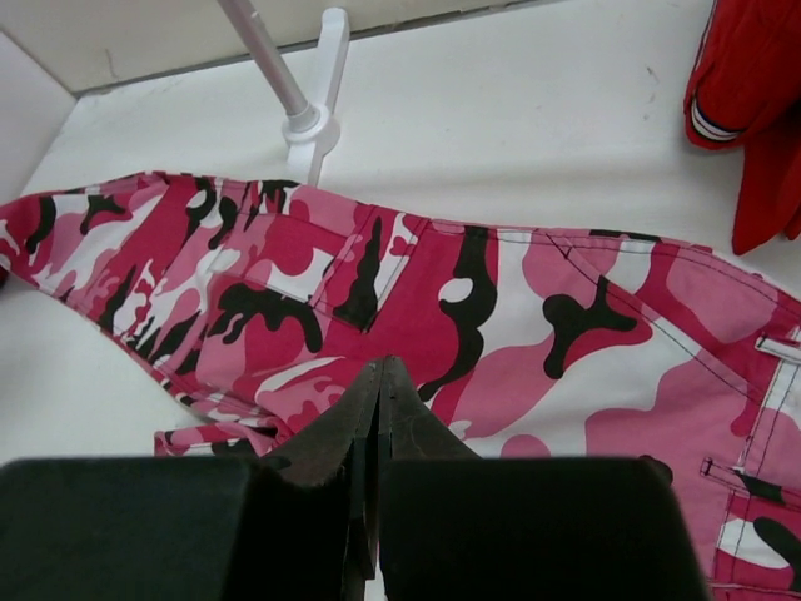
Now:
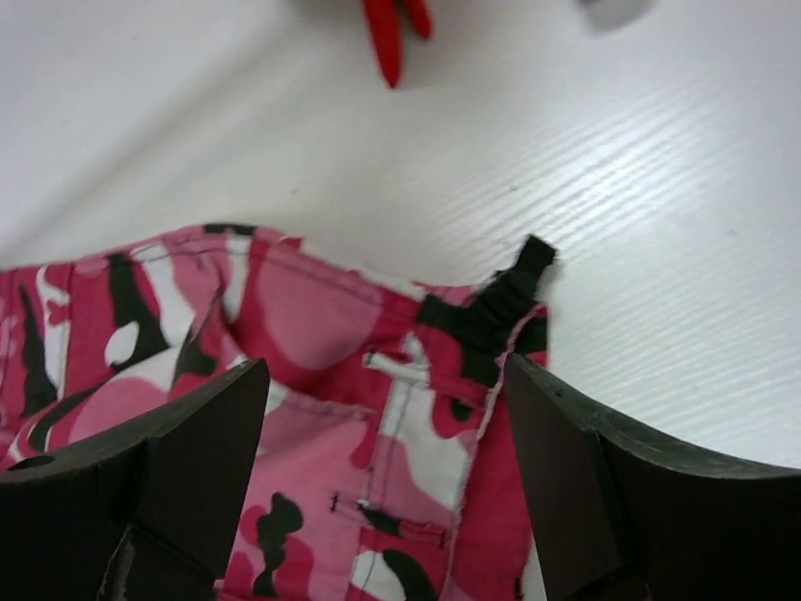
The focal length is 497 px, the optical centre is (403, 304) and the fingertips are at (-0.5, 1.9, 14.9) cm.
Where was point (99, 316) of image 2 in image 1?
[440, 263]
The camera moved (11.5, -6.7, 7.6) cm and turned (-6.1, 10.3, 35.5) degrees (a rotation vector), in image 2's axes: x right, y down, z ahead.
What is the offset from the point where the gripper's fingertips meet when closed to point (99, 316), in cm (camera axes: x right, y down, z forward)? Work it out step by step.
Match in image 1: (440, 263)
Lens distortion: small
Without the rotation = (440, 263) rotated by (6.1, -10.3, -35.5) degrees = (308, 225)
Shift in x = 308 - 99 = 209 px
Pixels from centre = 308 - 403 = -95 px
Depth = (focal length · move right - pixels from centre · move ahead) / shift = (497 · 11.5 - (-95) · 7.6) / 209 = (5715.5 - (-722)) / 209 = 6437.5 / 209 = 30.8 cm
Right of the camera ≈ -19.1 cm
Down from the camera ≈ 0.7 cm
Offset = (right, down, depth) - fingertips = (-19.1, 0.7, 30.8) - (-0.5, 1.9, 14.9) = (-18.6, -1.2, 15.9) cm
Between the fingers? no
